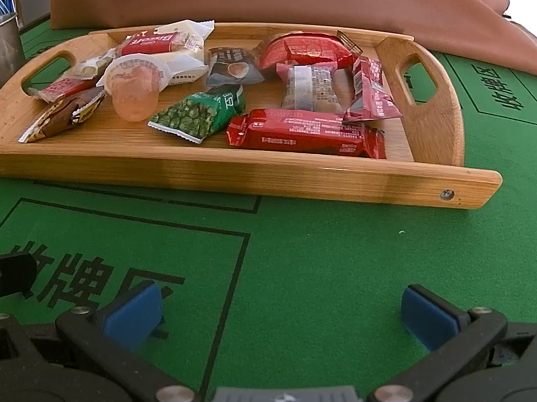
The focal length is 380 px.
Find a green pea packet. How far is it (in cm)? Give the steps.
Location: (202, 114)
Endpoints: (168, 133), (243, 93)
Apparent size = √((243 − 168)² + (133 − 93)²) = 85 px
True size ≈ 5.3 cm
Depth = focal length × true size ÷ apparent size = 380 × 5.3 ÷ 85 = 23.7 cm
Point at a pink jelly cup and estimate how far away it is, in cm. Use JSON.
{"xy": [135, 88], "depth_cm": 23.4}
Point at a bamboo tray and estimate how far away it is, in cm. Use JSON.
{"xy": [239, 175], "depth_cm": 19.3}
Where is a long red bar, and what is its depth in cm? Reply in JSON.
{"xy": [305, 134], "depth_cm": 21.1}
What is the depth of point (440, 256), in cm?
17.8
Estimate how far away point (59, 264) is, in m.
0.166
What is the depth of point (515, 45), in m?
0.384
